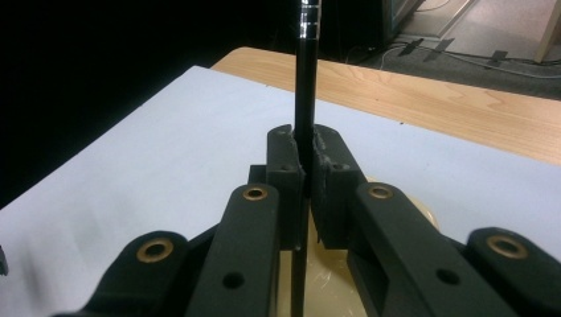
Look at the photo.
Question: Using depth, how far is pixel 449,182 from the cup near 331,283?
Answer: ~12.7cm

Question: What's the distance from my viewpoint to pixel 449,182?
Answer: ~23.6cm

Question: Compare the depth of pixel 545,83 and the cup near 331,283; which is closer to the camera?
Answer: The cup near 331,283

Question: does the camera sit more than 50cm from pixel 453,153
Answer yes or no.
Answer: No

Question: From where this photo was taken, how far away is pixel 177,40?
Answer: ~73.8cm

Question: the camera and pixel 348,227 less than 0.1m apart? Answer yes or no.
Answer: Yes

